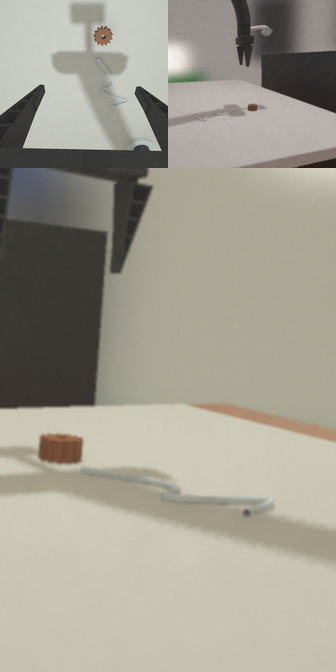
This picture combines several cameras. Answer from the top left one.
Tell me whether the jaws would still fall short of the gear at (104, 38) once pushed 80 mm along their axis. yes
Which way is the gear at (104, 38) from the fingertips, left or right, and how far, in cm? That's 3.6 cm to the right.
